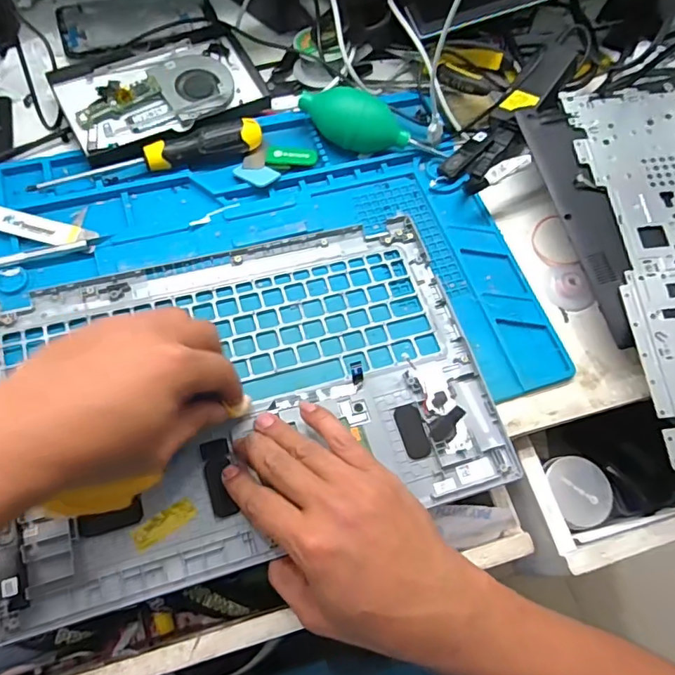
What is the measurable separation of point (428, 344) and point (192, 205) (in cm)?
23.6

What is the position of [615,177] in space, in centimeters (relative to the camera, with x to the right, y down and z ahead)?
(23.7, -13.7, 45.7)

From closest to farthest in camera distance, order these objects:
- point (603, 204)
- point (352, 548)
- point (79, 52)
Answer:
point (352, 548) < point (603, 204) < point (79, 52)

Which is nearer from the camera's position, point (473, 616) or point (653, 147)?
point (473, 616)

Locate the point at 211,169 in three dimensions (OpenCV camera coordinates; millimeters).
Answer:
(-116, -153, 464)

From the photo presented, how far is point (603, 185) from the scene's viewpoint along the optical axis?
454mm

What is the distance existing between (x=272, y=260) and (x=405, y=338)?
5.04 inches

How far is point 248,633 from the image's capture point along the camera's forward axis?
340mm

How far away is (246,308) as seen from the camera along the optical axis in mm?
410

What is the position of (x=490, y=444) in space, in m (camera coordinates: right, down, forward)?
(0.113, 0.080, 0.384)

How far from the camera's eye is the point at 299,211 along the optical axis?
1.487 feet

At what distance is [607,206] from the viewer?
447mm

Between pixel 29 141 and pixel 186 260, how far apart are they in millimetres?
199

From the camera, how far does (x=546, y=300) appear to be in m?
0.46

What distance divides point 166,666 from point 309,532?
0.503 ft

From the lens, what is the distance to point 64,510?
305mm

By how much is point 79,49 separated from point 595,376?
1.854ft

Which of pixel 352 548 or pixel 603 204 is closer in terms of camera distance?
pixel 352 548

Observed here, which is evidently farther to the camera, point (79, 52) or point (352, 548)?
point (79, 52)

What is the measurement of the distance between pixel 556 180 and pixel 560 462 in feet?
0.79

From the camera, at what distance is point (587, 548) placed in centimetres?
39.3

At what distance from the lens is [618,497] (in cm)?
47.4

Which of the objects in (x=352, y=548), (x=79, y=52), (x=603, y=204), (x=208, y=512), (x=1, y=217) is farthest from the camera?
(x=79, y=52)
